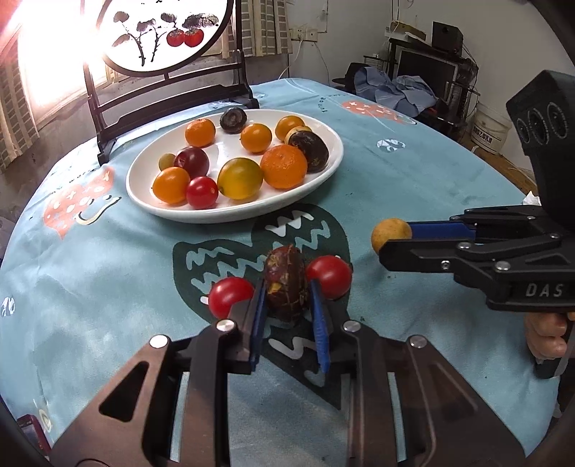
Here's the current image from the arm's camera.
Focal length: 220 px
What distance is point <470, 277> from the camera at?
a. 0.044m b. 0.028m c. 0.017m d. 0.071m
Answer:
d
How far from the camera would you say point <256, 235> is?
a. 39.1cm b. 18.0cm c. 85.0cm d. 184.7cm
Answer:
b
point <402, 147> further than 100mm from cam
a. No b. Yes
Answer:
b
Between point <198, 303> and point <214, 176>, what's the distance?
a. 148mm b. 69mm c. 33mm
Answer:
a
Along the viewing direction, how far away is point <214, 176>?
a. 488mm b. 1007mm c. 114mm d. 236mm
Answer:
d
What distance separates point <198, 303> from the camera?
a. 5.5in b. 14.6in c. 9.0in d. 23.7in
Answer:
a
